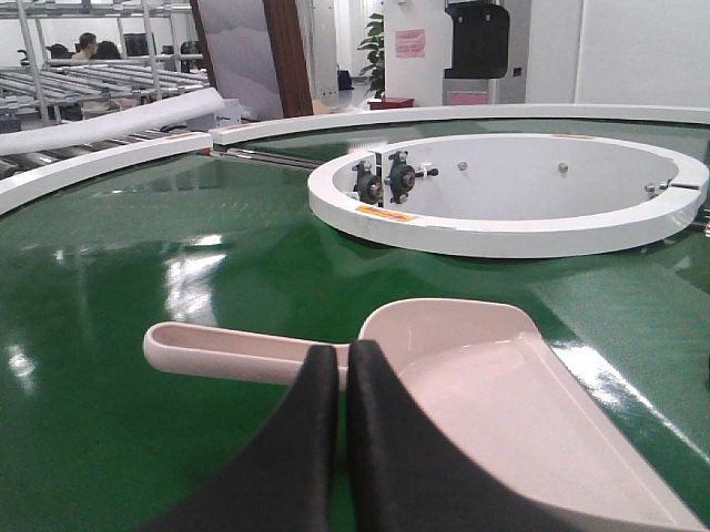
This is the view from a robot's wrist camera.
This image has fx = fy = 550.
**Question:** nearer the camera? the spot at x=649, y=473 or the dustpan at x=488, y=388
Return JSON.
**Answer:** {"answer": "spot at x=649, y=473"}

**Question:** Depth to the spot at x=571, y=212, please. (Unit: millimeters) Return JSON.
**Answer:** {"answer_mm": 1089}

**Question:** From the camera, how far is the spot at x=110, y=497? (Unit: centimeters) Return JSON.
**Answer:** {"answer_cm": 32.2}

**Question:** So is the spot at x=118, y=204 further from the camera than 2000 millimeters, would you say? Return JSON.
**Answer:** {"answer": false}

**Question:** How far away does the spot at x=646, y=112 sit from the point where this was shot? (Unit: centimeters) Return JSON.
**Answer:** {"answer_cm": 145.9}

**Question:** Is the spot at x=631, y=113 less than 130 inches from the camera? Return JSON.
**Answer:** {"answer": true}

